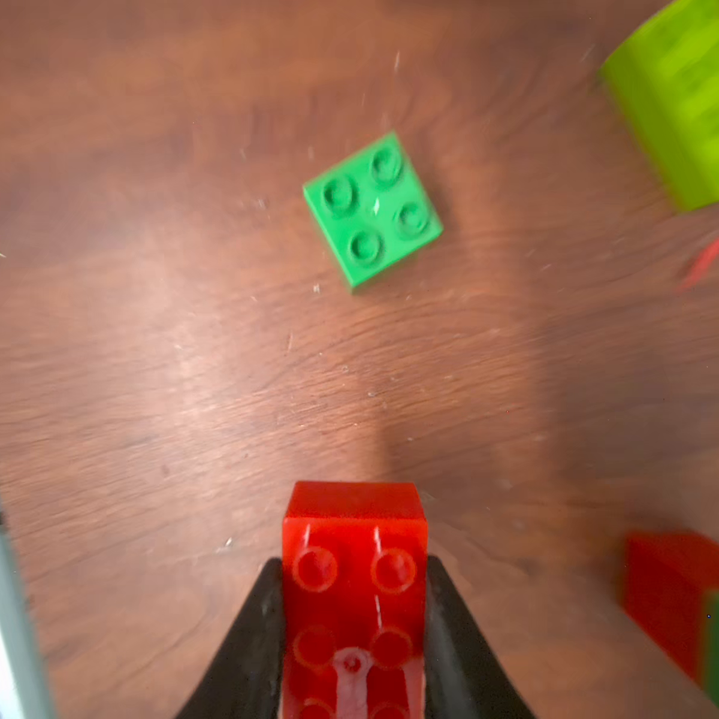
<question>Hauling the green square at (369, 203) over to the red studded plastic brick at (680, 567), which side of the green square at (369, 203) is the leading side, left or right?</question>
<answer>right</answer>
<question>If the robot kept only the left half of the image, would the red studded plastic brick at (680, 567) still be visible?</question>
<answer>no</answer>
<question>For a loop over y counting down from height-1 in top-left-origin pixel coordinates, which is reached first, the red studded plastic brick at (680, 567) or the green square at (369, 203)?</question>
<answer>the red studded plastic brick</answer>
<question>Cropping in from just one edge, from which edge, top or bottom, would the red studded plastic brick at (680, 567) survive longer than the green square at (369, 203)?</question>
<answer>top</answer>
